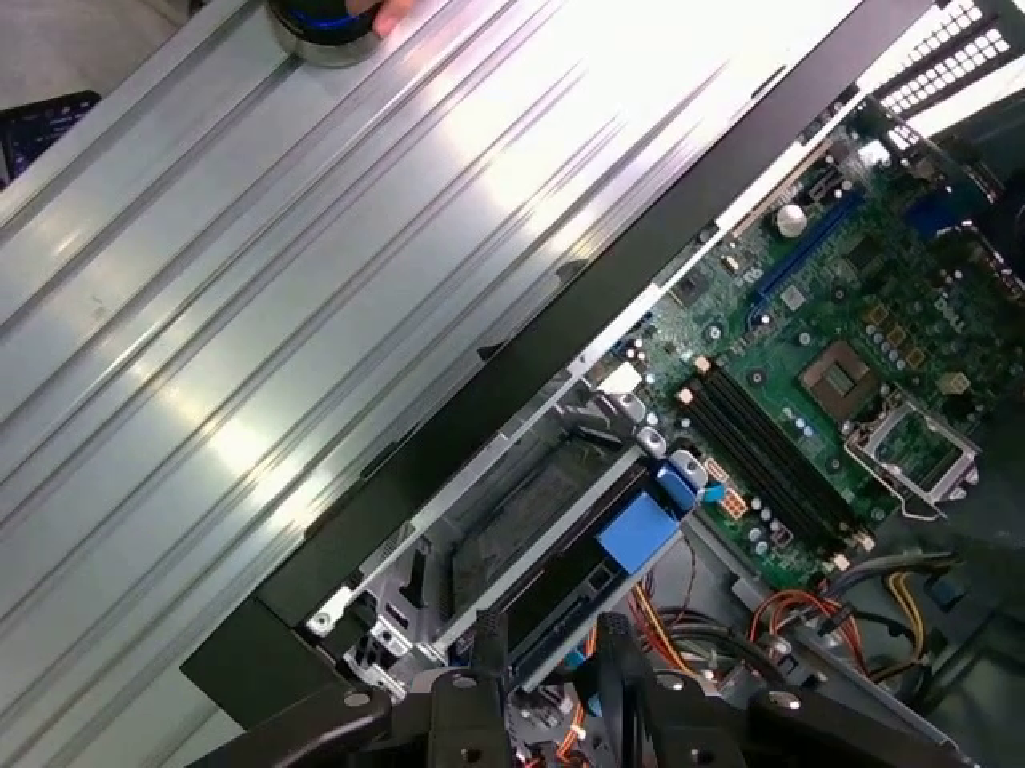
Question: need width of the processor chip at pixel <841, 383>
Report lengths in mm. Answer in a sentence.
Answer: Measured across, the processor chip at pixel <841, 383> comes to 39 mm.

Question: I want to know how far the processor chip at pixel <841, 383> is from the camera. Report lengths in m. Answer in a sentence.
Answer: Along the camera's viewing axis, the processor chip at pixel <841, 383> is 0.392 m out.

